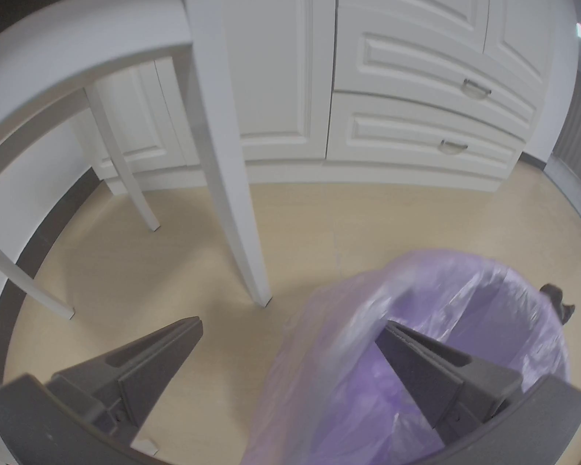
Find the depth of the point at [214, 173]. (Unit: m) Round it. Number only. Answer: 0.13
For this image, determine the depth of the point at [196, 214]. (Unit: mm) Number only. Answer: 485
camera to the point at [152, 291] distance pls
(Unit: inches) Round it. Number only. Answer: 13
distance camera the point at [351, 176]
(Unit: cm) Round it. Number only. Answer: 55
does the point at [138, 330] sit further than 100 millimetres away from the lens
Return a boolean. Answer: True
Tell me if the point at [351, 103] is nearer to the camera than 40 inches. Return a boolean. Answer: True
